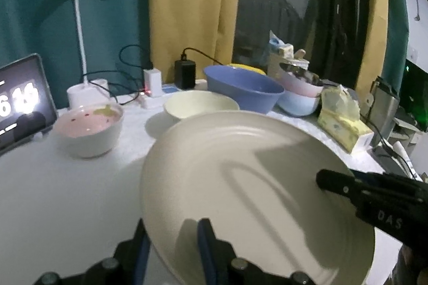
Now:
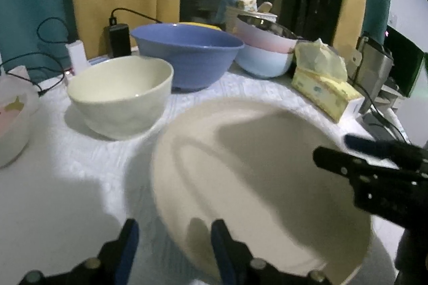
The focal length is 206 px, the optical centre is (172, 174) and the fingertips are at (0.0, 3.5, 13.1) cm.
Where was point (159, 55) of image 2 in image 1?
[226, 93]
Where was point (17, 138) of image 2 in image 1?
[107, 139]
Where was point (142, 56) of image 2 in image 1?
[213, 92]
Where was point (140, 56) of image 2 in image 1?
[212, 91]
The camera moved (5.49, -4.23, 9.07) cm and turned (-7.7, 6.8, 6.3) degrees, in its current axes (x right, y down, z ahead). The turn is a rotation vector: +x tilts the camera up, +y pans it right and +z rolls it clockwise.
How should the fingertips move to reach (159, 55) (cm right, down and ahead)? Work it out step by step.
Match in image 1: (226, 93)
Lens distortion: too large to triangulate
Depth by eye ≈ 22.3 cm
Right of the camera ≈ -1.7 cm
Down from the camera ≈ -14.6 cm
From the fingertips = (right, down, depth) - fingertips = (-1.7, -14.6, 22.3) - (0.0, 3.5, 13.1) = (-1.7, -18.1, 9.2) cm
Between the fingers? no
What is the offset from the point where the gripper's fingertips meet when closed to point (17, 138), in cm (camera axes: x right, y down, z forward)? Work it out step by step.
Match in image 1: (107, 139)
Lens distortion: too large to triangulate
Depth by eye ≈ 19.4 cm
Right of the camera ≈ -18.7 cm
Down from the camera ≈ -4.3 cm
From the fingertips = (right, down, depth) - fingertips = (-18.7, -4.3, 19.4) - (0.0, 3.5, 13.1) = (-18.7, -7.8, 6.3) cm
Between the fingers? no
